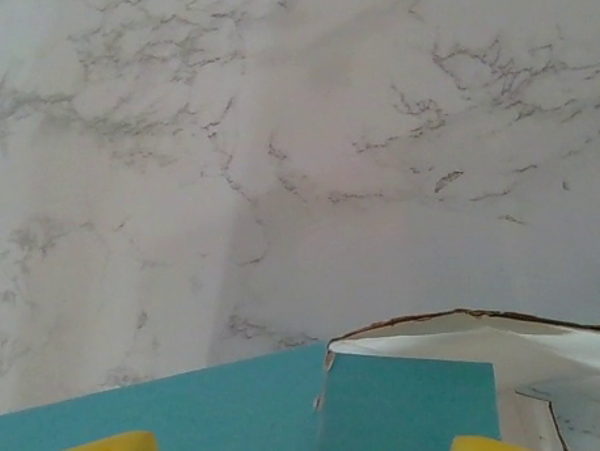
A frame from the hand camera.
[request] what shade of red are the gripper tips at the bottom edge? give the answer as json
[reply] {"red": false, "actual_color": "yellow"}
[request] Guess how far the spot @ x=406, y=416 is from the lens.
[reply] 0.124 metres
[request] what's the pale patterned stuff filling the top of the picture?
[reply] a marble-look surface
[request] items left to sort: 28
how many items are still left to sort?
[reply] there are 28 items left to sort.
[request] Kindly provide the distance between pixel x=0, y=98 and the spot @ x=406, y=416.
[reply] 0.518 metres
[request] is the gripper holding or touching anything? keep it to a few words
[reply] can't tell for sure, maybe the teal thing
